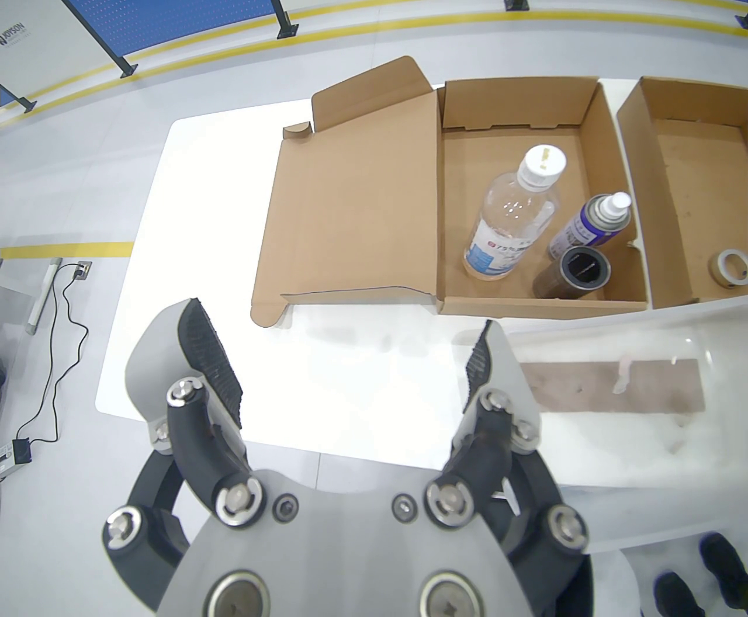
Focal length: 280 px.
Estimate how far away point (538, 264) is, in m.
0.363
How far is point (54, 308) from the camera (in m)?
1.549
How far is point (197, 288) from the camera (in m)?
0.460
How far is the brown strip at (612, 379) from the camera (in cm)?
33.0
